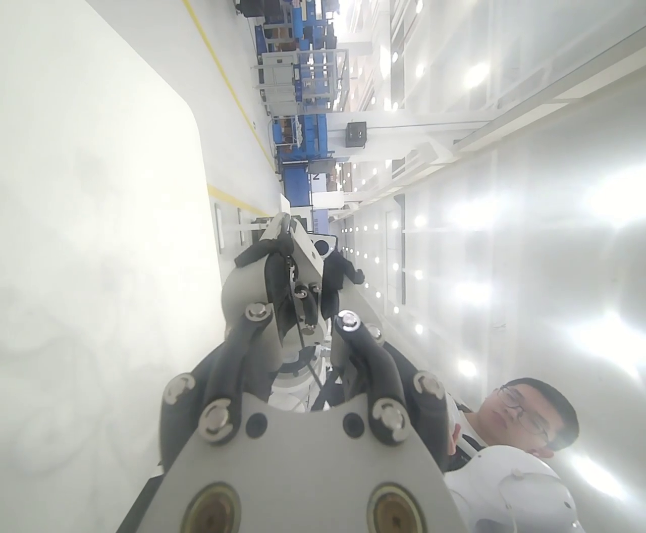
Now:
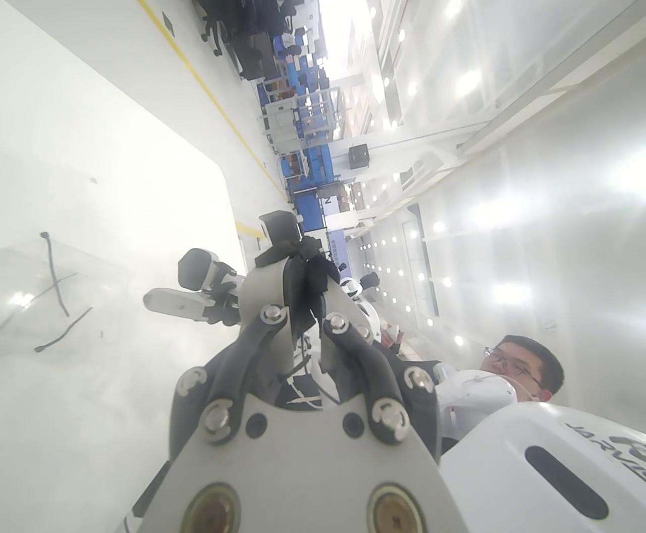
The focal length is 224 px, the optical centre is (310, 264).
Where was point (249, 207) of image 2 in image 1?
[231, 172]
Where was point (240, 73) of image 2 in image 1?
[236, 6]
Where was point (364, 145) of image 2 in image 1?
[363, 123]
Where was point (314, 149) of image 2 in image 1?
[310, 117]
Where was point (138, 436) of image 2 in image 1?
out of view
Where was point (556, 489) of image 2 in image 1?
out of view
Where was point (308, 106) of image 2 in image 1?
[310, 65]
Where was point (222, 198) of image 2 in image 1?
[194, 158]
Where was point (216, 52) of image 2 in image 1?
out of view
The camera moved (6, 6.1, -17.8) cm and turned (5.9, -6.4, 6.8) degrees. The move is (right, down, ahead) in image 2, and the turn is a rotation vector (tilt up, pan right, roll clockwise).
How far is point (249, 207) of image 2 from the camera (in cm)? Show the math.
Match in image 1: (231, 172)
Lens distortion: small
Without the rotation = (231, 172) rotated by (-5.9, 6.4, -6.8) degrees = (252, 208)
Parallax in x = 252 - 249 = 3 px, too small to triangulate
Depth ≈ 315.2 cm
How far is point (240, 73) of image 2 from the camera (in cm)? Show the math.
Match in image 1: (236, 6)
Lens distortion: small
Without the rotation = (236, 6) rotated by (-5.9, 6.4, -6.8) degrees = (244, 69)
Parallax in x = 244 - 240 = 4 px, too small to triangulate
Depth ≈ 378.8 cm
